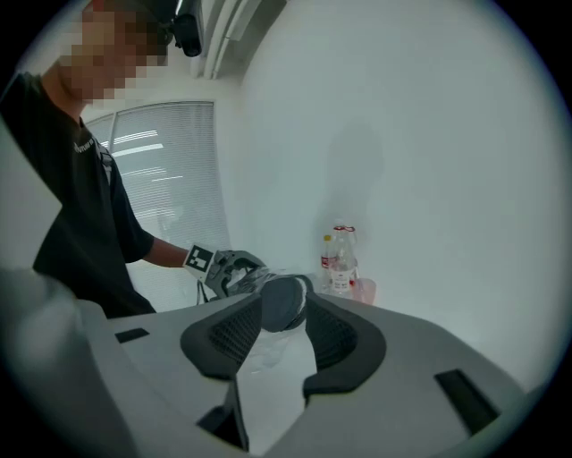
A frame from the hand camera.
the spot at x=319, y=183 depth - 50.2 cm
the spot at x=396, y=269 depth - 31.3 cm
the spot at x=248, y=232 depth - 114.6 cm
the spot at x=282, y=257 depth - 80.1 cm
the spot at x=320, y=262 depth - 58.0 cm
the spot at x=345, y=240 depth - 42.8 cm
